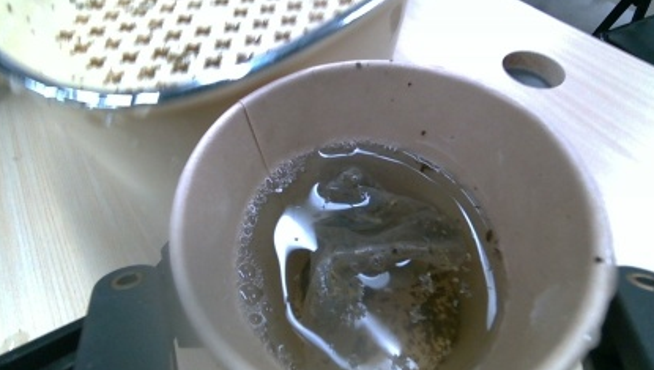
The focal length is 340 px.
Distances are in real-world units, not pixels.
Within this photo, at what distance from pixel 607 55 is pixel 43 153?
44.9cm

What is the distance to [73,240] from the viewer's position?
0.639 ft

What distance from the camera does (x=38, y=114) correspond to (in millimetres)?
253

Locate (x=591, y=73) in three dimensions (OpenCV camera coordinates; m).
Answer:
(0.219, -0.093, 0.280)

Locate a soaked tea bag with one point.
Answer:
[374, 263]

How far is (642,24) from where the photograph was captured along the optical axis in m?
0.756

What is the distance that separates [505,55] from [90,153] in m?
0.332

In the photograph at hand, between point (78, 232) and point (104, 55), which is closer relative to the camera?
point (104, 55)

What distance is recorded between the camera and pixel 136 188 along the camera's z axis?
215 mm

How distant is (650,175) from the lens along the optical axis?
22.1 centimetres

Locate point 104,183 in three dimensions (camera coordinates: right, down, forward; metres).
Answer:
(-0.141, -0.001, 0.217)

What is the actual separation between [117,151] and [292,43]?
17.1cm

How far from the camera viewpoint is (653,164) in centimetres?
22.6

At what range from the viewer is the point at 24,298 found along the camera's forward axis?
176 mm

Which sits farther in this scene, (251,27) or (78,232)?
(78,232)

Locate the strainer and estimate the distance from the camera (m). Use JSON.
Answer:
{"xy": [153, 37], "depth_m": 0.132}

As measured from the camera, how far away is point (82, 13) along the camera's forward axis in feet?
0.460

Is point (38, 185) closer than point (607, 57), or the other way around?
point (38, 185)

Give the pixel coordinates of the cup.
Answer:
[547, 192]

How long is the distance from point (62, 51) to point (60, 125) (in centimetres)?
15.4
